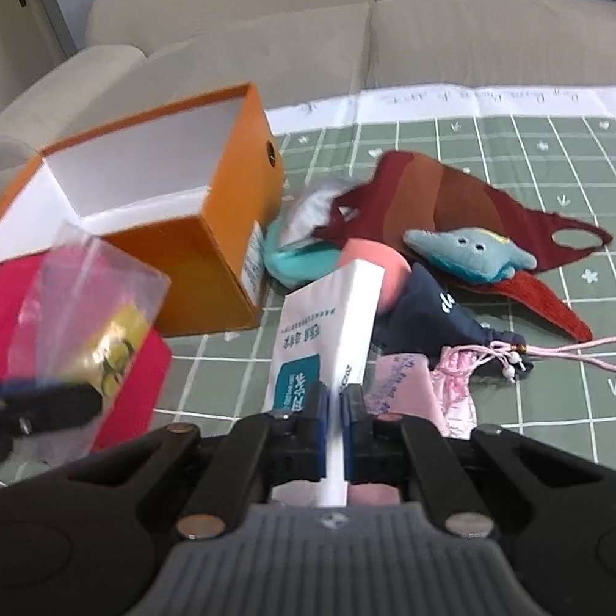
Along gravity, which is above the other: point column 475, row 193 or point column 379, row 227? point column 379, row 227
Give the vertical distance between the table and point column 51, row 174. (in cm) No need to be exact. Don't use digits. eight centimetres
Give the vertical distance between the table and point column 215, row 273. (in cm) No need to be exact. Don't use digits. six centimetres
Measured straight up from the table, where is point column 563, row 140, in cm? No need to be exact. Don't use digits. zero centimetres
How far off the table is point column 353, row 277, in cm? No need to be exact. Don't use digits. fourteen centimetres
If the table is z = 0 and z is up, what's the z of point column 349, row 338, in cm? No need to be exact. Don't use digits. thirteen centimetres
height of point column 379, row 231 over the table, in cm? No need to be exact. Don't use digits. five centimetres
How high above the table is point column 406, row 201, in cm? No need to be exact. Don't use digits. five centimetres
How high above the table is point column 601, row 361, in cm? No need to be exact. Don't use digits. zero centimetres
